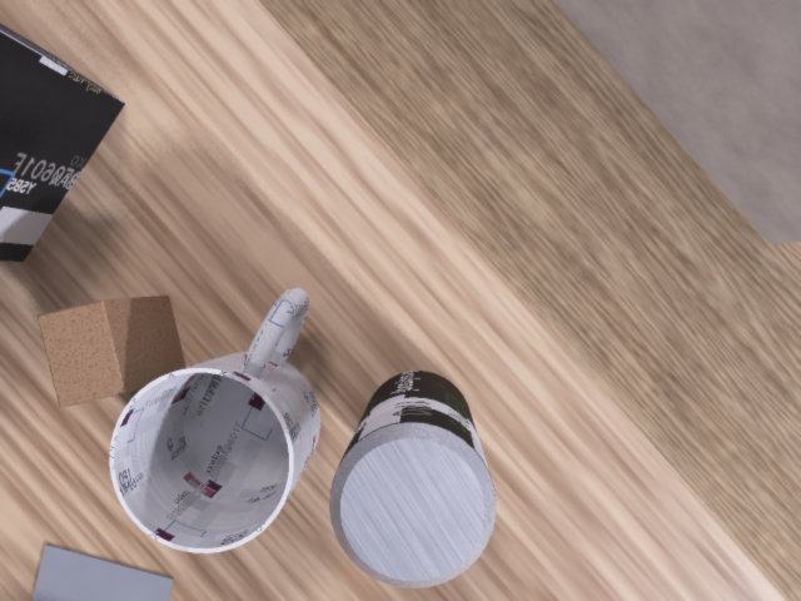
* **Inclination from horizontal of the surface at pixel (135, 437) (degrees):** 89
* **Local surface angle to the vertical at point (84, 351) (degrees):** 90
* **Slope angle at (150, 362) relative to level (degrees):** 90
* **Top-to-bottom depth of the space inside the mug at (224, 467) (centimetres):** 7
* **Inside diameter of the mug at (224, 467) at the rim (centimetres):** 7
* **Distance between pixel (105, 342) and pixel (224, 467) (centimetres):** 10
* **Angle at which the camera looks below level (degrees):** 87
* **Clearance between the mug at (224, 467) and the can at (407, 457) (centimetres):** 2
